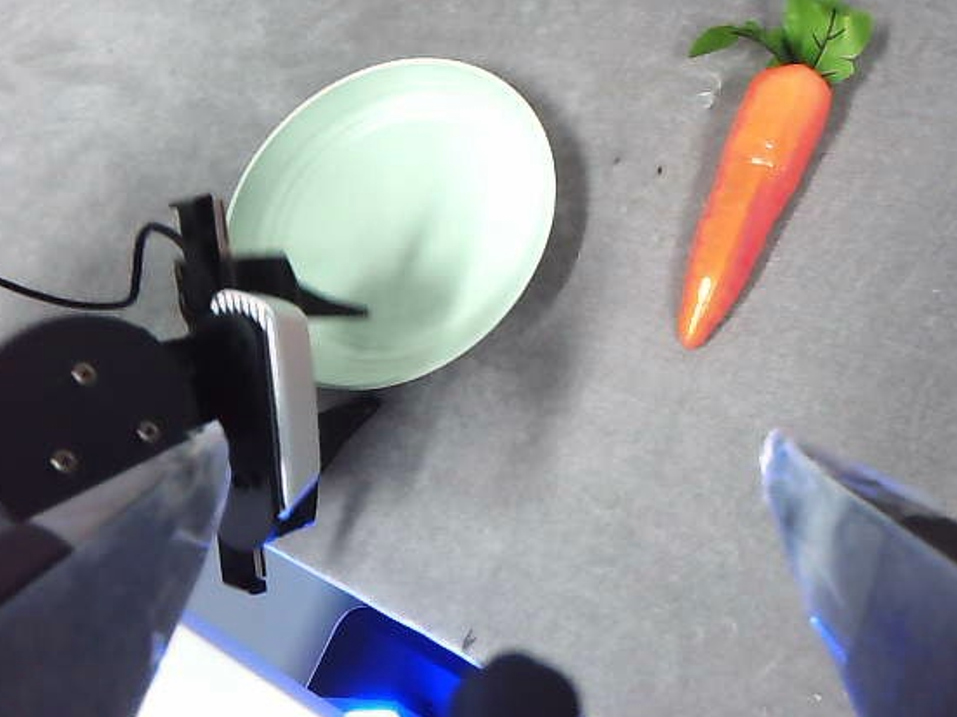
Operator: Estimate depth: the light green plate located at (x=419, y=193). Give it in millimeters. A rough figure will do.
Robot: 451
